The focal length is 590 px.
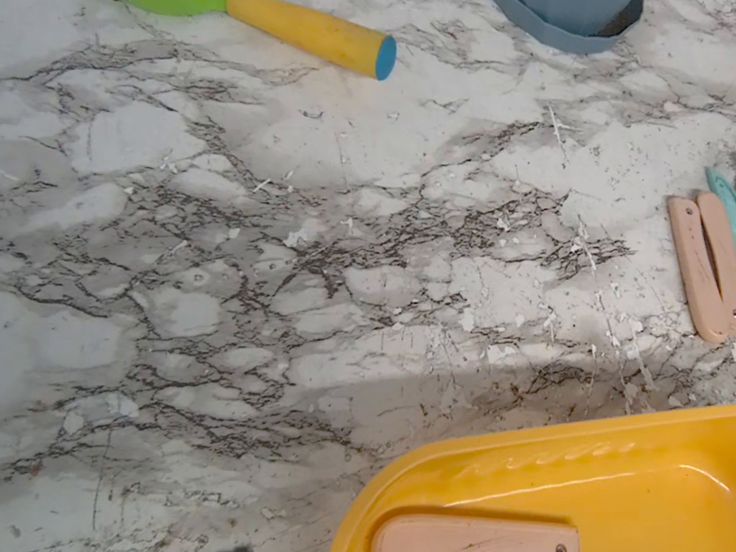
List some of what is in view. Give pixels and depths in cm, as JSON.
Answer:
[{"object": "yellow-orange storage box", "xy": [641, 491], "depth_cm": 30.3}]

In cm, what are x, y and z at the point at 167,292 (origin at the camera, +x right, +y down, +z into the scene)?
(-9.0, 0.7, 32.5)

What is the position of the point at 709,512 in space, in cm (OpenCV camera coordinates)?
(18.9, 12.6, 30.2)

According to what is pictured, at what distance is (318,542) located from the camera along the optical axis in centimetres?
28.8

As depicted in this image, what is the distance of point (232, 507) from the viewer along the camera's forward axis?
292mm

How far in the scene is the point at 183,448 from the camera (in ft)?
0.983

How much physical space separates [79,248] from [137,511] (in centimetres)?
11.8

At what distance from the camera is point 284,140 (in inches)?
14.31

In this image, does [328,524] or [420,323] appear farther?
[420,323]

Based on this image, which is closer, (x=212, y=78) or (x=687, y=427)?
(x=687, y=427)

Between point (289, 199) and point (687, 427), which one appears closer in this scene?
point (687, 427)

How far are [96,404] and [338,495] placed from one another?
0.110 meters

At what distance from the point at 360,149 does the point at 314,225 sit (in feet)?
0.181

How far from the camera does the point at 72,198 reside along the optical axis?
1.106 feet

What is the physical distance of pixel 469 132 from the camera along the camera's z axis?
1.258ft

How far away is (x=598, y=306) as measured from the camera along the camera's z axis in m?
0.347

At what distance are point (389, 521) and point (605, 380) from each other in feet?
0.467

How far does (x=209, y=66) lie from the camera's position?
1.235ft
